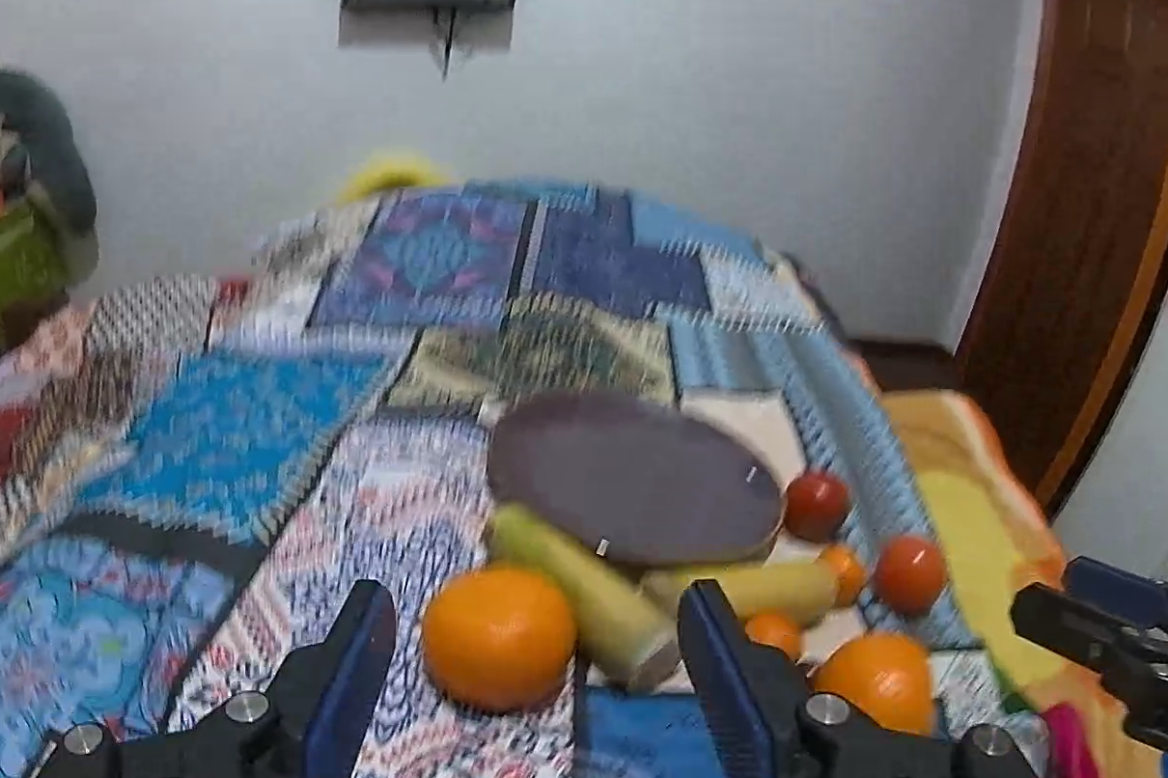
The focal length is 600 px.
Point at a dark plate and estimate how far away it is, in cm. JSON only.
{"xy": [641, 482], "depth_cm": 39.0}
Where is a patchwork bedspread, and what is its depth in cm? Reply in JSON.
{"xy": [276, 433], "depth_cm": 39.1}
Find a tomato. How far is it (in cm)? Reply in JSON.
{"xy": [813, 499], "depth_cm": 34.9}
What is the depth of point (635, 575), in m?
0.306
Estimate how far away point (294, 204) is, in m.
1.346
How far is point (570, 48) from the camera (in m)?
1.248
